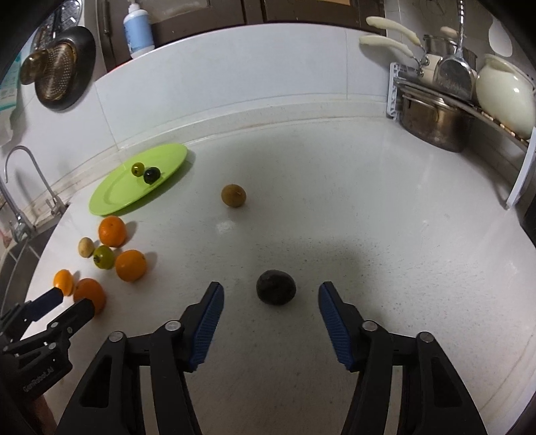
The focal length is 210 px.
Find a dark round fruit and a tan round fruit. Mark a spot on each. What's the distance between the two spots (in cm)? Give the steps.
Dark round fruit: at (276, 286), depth ≈ 13.7 cm
Tan round fruit: at (233, 195), depth ≈ 21.7 cm
Offset across the image ≈ 8.7 cm
Depth offset = 21.7 − 13.7 = 8.0 cm
Straight-line distance = √(offset across the image² + depth offset²) = √(8.7² + 8.0²) = 11.8 cm
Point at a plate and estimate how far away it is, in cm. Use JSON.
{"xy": [120, 189], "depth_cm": 30.6}
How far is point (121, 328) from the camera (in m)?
0.14
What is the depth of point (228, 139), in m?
0.39
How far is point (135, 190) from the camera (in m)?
0.29
